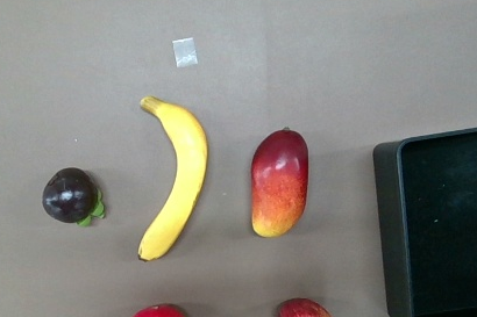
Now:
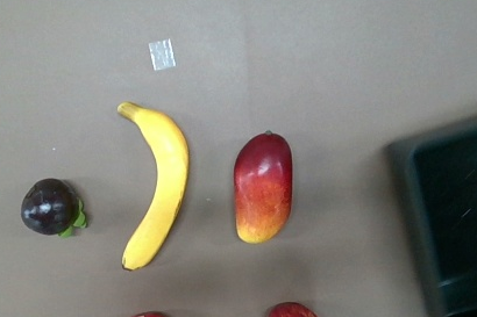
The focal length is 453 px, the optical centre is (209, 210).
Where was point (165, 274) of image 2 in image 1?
[180, 266]
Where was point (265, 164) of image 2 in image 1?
[283, 159]
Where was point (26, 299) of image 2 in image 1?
[41, 287]
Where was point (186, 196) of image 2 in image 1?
[204, 190]
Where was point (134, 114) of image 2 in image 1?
[156, 108]
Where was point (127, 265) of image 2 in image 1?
[143, 255]
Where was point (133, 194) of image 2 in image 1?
[151, 186]
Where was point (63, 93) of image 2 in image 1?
[88, 86]
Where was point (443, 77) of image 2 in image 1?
[454, 81]
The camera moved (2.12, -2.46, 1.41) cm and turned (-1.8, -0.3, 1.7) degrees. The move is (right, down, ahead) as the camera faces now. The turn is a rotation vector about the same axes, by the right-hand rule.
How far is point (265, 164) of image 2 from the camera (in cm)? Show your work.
In image 1: (283, 159)
Lens distortion: small
Without the rotation = (283, 159) rotated by (1.8, 0.3, -1.7) degrees = (284, 142)
Parallax in y = 142 - 164 = -22 px
Pixels from centre = 142 - 210 = -68 px
Depth = (focal length · move down - pixels from centre · move ahead) / parallax = (453 · (-2.46) - (-68) · 1.41) / (-22) = (-1114.38 - (-95.88)) / (-22) = -1018.5 / (-22) = 46.3 cm
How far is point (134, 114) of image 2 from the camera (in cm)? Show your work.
In image 1: (156, 108)
Lens distortion: small
Without the rotation = (156, 108) rotated by (1.8, 0.3, -1.7) degrees = (155, 95)
Parallax in x = 155 - 134 = 21 px
Pixels from centre = 155 - 209 = -54 px
Depth = (focal length · move right - pixels from centre · move ahead) / parallax = (453 · 2.12 - (-54) · 1.41) / 21 = (960.36 - (-76.14)) / 21 = 1036.5 / 21 = 49.4 cm
